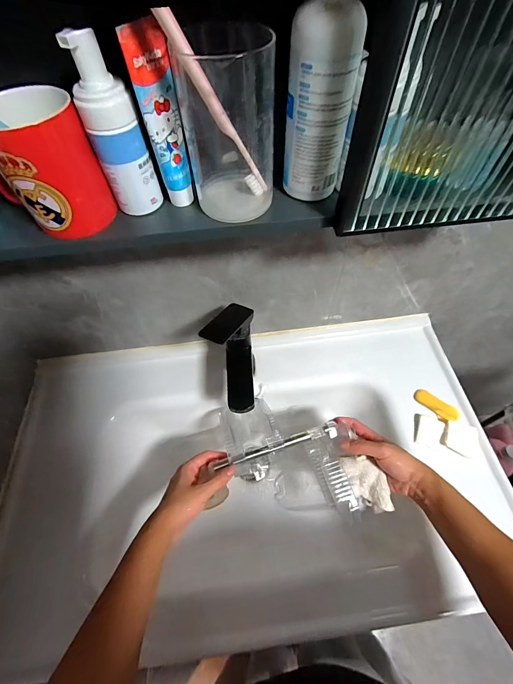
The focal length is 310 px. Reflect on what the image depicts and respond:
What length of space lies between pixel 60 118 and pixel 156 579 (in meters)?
0.47

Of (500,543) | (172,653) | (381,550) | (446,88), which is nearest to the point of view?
(446,88)

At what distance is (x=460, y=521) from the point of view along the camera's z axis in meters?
0.37

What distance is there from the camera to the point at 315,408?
66.6cm

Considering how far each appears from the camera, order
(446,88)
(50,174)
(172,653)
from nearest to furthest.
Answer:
(50,174) < (446,88) < (172,653)

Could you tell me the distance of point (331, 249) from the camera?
1.548 feet

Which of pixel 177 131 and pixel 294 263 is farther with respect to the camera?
pixel 294 263

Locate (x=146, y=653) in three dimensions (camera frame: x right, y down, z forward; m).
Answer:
(-0.153, 0.434, 0.432)

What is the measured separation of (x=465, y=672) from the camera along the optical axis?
0.98 m

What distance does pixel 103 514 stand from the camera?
20.33 inches

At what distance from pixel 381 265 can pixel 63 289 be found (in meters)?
0.50

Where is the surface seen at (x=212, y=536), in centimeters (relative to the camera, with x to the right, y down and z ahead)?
(-8.0, 35.1, 55.9)

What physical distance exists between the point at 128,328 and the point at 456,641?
1417 mm

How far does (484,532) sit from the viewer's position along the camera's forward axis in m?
0.35

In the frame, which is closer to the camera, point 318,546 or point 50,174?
point 50,174

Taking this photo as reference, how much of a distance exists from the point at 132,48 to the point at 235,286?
12.56 inches

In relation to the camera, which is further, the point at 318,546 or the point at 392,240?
the point at 318,546

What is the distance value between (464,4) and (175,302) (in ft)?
1.51

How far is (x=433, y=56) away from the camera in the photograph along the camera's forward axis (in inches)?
10.29

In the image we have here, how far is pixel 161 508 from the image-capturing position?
0.41 metres

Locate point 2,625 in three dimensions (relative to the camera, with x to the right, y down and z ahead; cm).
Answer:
(-34.8, 38.8, 42.6)

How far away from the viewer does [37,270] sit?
0.43 metres

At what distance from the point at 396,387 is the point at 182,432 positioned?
43.6 centimetres
